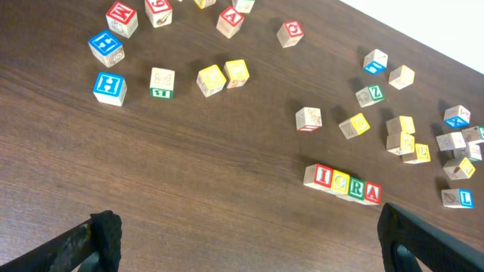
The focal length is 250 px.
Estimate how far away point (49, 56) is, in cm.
32.5
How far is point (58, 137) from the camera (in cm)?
30.3
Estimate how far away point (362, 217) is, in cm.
40.1
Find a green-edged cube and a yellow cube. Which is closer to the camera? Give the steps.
Green-edged cube: pixel (370, 95), depth ≈ 43.9 cm
Yellow cube: pixel (236, 67), depth ≈ 36.9 cm
Depths: 36.9 < 43.9
Closer: yellow cube
